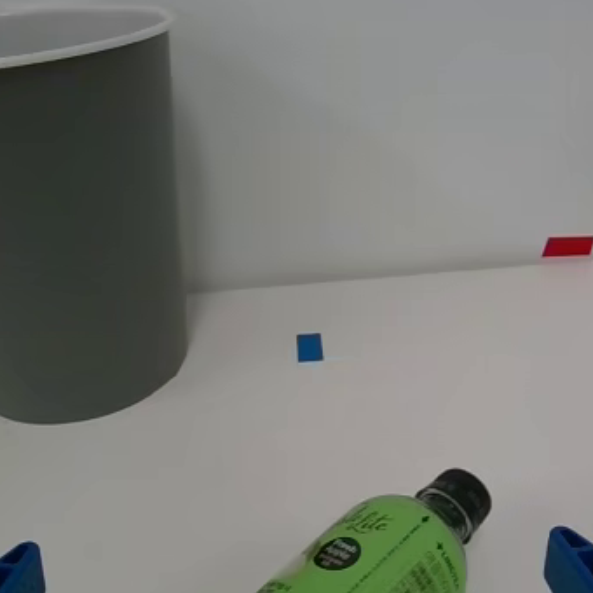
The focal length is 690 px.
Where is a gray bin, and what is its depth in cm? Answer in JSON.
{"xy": [46, 236], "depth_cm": 37.8}
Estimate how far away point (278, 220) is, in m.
0.582
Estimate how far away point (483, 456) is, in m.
0.410
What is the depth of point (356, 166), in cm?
55.9
